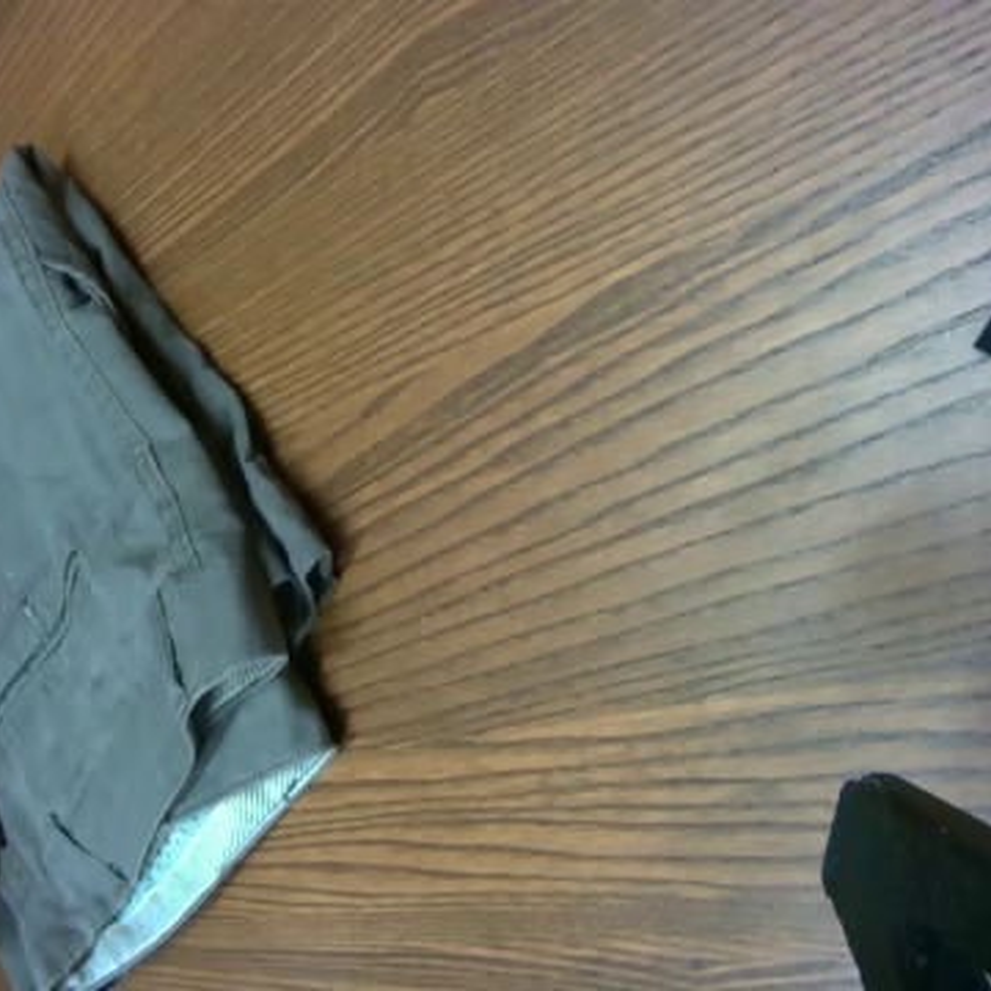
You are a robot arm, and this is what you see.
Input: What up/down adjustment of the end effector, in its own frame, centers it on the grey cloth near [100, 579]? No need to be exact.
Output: down by 12 centimetres
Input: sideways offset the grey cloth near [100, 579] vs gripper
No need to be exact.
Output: left by 13 centimetres
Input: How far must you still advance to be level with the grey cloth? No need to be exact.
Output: 25 centimetres
